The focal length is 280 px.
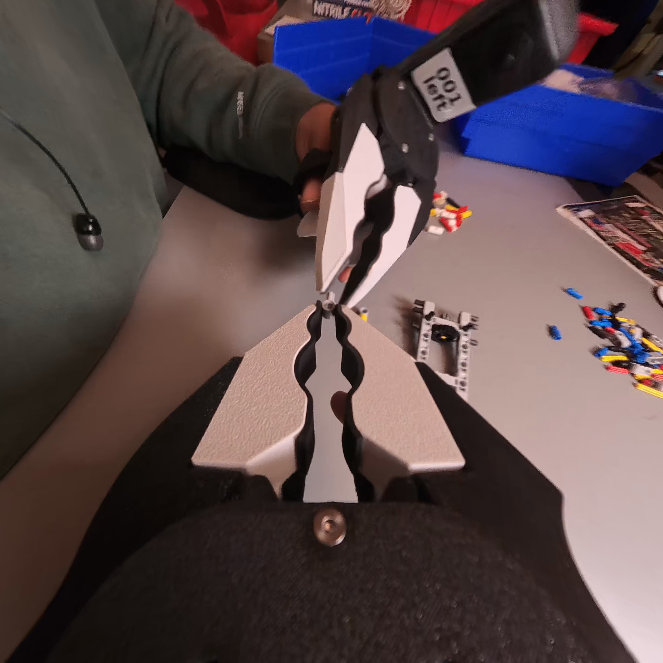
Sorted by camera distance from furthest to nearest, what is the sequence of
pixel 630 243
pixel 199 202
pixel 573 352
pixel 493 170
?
pixel 493 170
pixel 630 243
pixel 199 202
pixel 573 352

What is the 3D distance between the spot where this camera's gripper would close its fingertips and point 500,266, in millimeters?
251

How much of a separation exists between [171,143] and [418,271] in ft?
1.024

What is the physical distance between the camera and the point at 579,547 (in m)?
0.166

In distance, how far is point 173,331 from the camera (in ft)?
0.701

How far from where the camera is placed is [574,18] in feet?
0.443

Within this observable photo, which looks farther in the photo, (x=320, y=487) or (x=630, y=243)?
(x=630, y=243)

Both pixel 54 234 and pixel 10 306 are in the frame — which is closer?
pixel 10 306

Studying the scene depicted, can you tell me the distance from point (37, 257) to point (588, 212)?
1.977 ft

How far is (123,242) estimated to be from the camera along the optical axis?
0.691 ft

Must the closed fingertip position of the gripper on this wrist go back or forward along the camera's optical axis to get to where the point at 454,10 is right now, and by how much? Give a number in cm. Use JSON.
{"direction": "forward", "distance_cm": 40.2}

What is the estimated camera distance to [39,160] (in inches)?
6.19

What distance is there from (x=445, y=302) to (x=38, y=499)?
0.314 m

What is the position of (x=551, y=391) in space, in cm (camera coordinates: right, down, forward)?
(17.9, 4.8, 22.6)

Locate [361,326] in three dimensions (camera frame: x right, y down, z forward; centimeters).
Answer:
(1.2, -0.2, 11.2)

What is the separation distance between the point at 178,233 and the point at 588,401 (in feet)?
1.291

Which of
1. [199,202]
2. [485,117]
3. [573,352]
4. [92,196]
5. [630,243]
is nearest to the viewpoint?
[92,196]

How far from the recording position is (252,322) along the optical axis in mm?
227

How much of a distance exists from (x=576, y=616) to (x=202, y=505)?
6.5 centimetres

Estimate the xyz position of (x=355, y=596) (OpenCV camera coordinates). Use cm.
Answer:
(0.4, 4.0, 4.2)

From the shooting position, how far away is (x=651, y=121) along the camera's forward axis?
382 millimetres

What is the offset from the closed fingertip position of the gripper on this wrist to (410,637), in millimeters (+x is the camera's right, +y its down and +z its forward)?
(11, 57, -114)

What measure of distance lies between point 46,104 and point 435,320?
0.291 metres

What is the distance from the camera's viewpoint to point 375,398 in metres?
0.080

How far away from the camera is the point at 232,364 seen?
9.3cm

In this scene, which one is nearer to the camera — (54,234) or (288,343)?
(288,343)

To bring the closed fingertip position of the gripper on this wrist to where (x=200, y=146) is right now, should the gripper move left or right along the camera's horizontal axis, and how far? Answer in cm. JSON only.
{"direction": "left", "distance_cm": 14.4}
